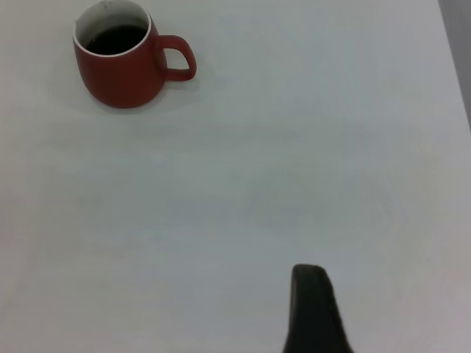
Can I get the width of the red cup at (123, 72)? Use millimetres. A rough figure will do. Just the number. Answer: 94
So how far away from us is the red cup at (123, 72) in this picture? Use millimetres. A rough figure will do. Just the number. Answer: 515
